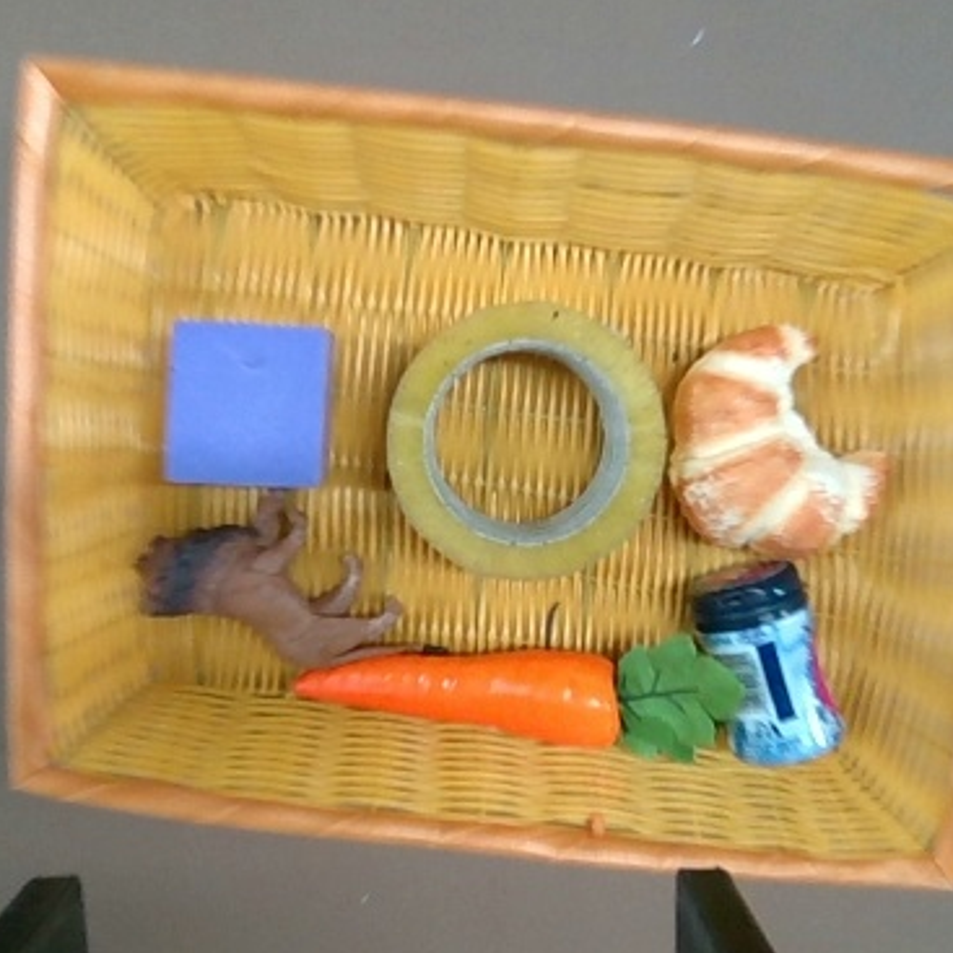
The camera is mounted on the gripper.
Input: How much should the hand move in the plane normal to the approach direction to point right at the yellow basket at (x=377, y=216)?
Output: left: 1.7 centimetres and up: 15.7 centimetres
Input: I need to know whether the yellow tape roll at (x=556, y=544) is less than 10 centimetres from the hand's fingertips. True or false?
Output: false
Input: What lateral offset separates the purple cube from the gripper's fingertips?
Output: left: 6.5 centimetres
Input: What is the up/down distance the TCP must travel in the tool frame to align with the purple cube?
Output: up: 8.7 centimetres
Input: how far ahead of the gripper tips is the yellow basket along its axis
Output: 28.4 centimetres
